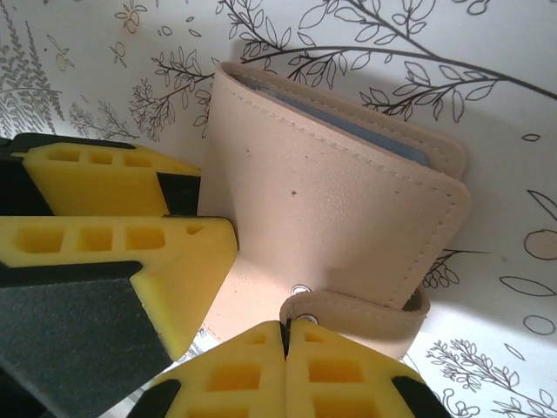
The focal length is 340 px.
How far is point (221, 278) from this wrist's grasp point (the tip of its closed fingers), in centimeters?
2.9

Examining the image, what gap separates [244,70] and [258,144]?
0.092 feet

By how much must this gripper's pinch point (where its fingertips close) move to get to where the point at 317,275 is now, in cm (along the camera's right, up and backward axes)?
(0.9, 1.6, -0.5)

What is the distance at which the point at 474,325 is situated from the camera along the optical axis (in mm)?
95

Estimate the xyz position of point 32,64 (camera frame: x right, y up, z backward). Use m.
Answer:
(-0.135, 0.079, -0.183)

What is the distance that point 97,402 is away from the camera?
0.306 feet

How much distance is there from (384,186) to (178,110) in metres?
0.09

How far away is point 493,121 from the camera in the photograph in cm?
7.5

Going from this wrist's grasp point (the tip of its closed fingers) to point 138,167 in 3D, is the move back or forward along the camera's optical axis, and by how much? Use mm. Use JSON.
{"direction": "forward", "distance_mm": 28}

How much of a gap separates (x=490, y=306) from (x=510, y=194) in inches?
1.27

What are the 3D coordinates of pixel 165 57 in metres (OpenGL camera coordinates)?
(-0.043, 0.056, -0.125)

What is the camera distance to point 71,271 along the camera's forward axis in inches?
2.91

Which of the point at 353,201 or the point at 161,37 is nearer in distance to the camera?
the point at 353,201

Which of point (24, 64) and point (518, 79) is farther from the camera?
point (24, 64)

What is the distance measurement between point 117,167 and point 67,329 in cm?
5.9

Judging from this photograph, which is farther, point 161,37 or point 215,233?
point 161,37

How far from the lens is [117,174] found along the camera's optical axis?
0.12 metres

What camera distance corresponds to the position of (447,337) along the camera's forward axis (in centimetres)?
10.2

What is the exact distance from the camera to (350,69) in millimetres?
89

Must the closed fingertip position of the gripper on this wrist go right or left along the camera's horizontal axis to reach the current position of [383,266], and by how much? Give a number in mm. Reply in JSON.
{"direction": "right", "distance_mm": 25}

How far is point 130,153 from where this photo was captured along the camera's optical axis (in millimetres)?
129

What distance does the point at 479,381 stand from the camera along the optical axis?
10.1 cm

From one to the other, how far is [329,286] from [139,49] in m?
0.11

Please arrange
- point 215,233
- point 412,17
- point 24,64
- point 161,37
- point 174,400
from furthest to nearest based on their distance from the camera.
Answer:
point 24,64 → point 161,37 → point 215,233 → point 412,17 → point 174,400

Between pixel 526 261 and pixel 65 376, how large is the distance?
11.7 cm

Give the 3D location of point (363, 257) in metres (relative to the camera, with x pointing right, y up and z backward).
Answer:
(0.021, -0.013, -0.088)

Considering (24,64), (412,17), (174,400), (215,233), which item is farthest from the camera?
(24,64)
